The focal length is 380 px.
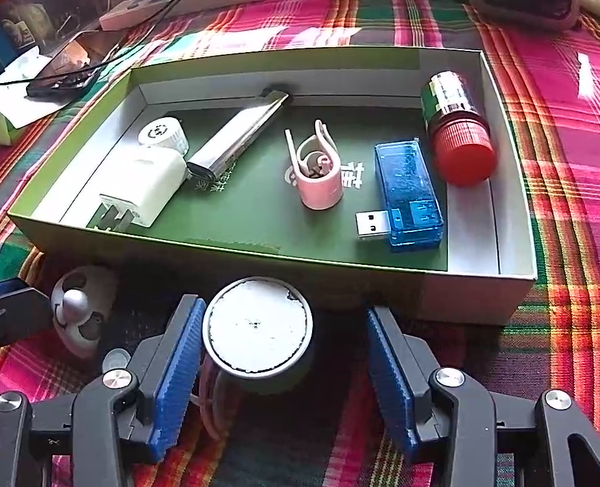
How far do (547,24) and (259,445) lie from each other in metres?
0.390

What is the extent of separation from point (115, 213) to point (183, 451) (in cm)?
12.7

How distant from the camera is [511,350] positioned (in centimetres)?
12.5

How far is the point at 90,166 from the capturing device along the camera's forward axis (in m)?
0.222

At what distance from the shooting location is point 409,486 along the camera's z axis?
0.344 ft

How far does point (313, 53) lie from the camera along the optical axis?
20.9 centimetres

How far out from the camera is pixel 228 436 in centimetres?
12.4

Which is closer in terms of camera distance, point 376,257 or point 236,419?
point 236,419

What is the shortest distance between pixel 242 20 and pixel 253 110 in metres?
0.210

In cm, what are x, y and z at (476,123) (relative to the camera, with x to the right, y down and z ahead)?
(8.1, -5.3, 15.5)

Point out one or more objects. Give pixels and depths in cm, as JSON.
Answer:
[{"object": "white lid", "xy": [258, 333], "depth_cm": 11.4}, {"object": "green box", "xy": [406, 290], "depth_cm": 12.0}, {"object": "small disc", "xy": [115, 359], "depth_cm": 12.4}, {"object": "red-capped bottle", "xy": [458, 131], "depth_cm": 15.4}, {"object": "pink clip", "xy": [210, 389], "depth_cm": 12.1}, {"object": "blue USB stick", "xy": [409, 196], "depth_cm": 15.7}]

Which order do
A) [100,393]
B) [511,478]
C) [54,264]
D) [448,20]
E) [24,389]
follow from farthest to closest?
[448,20]
[54,264]
[24,389]
[511,478]
[100,393]

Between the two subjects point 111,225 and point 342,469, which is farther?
point 111,225

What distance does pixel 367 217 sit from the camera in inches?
6.28

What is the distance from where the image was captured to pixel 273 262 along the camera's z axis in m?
0.123

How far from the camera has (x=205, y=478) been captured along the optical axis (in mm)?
115

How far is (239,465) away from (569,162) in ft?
0.714

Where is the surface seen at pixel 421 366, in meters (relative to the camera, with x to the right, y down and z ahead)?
(0.030, 0.030, 0.087)
